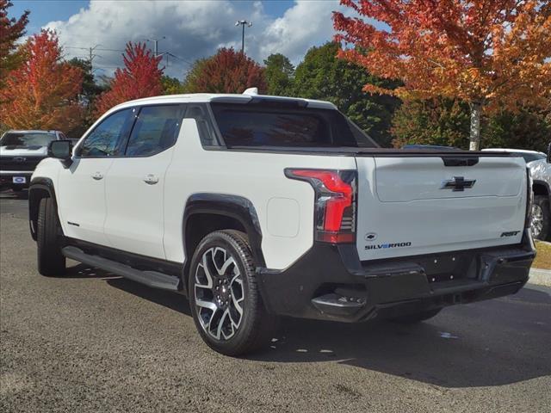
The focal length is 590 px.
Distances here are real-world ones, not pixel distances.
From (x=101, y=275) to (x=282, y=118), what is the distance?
2.95 metres

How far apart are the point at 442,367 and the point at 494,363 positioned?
1.36ft

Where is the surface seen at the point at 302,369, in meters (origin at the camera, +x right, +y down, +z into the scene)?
(0.18, 1.09, 3.94)

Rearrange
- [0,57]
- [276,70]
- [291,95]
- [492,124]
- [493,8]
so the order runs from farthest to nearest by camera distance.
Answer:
[276,70], [291,95], [0,57], [492,124], [493,8]

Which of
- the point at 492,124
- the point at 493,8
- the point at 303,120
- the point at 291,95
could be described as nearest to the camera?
the point at 303,120

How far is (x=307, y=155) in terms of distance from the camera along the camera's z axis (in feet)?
11.6

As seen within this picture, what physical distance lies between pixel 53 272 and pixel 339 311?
13.6ft

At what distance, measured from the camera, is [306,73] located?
52531mm

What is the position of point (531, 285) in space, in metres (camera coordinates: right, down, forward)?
(2.97, 0.91, 6.85)

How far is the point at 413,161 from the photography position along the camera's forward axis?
3.57 meters

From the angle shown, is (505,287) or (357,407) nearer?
(357,407)

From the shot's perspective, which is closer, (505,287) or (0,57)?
(505,287)

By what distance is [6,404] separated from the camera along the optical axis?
335 cm

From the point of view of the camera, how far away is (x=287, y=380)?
373 cm

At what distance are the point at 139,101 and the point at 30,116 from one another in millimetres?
26803

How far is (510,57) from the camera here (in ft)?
28.3

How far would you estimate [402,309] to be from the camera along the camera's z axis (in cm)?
358

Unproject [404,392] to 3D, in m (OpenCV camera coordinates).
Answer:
(0.78, 1.13, 3.58)

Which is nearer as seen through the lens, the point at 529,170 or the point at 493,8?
the point at 529,170

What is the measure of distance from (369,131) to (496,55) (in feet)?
130

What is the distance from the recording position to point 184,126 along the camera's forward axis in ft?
15.3

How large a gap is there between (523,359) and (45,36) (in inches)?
1193

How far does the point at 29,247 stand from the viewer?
839 centimetres
